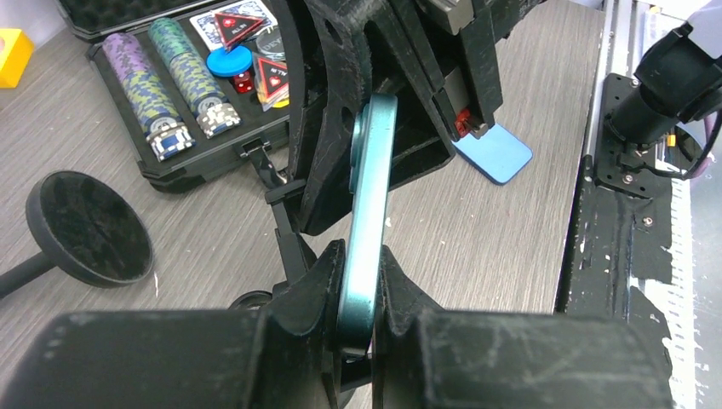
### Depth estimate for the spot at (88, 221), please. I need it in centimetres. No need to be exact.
About 31 centimetres.

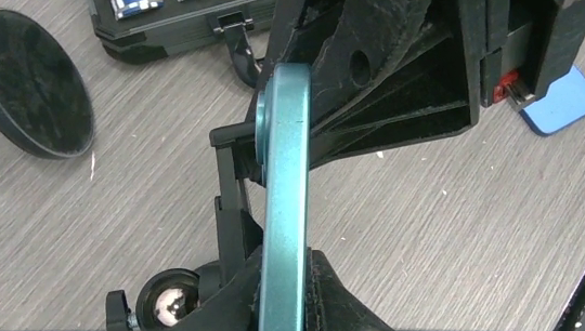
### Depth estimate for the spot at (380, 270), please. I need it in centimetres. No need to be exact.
About 37 centimetres.

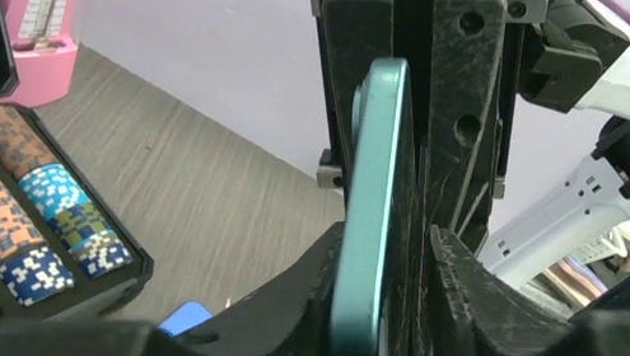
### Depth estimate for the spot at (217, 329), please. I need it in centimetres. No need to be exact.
About 8 centimetres.

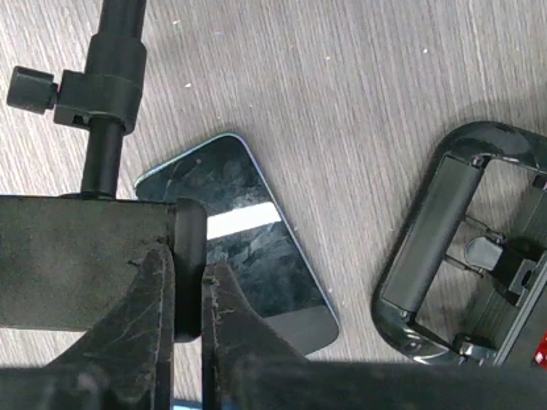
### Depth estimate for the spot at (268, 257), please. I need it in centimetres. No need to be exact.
About 34 centimetres.

